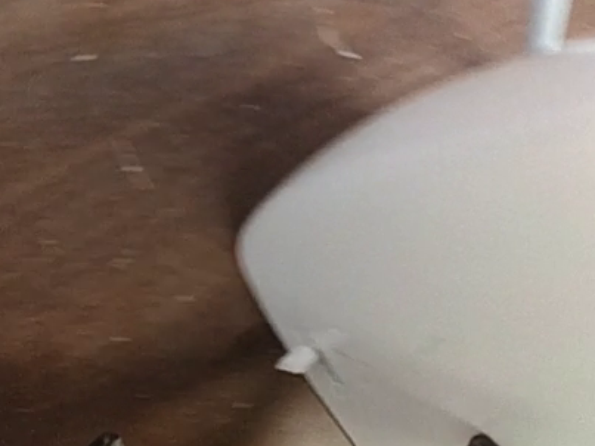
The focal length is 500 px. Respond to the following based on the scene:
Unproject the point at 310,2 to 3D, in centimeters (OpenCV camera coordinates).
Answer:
(0.6, -9.0, 19.0)

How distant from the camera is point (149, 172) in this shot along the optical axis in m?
0.152

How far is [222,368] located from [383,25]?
0.495ft

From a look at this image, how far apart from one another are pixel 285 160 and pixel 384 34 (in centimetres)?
7.7

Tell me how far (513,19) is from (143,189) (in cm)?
20.4

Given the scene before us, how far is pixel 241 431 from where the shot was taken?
140 millimetres

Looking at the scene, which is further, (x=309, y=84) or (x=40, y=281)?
(x=309, y=84)

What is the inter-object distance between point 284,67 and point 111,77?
0.063 m

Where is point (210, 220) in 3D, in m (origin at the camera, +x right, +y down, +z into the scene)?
(-0.027, -0.001, 0.154)

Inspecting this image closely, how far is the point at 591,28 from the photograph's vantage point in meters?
0.257

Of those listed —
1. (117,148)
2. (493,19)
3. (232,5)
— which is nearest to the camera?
(117,148)

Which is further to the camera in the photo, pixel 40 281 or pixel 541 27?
pixel 541 27

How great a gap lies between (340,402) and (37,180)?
0.378 feet

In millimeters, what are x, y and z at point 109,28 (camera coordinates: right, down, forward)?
(-67, -69, 160)

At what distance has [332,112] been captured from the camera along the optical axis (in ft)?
0.586

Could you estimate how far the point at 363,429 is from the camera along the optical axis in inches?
5.54

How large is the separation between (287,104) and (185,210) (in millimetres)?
54

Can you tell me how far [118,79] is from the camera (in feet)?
0.514

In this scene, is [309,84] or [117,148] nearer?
[117,148]

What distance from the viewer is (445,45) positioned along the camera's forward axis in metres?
0.207

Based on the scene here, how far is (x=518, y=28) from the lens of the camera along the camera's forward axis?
23.0 centimetres

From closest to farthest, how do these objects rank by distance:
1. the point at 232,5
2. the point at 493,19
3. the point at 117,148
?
the point at 117,148
the point at 232,5
the point at 493,19

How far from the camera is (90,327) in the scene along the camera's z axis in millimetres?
135
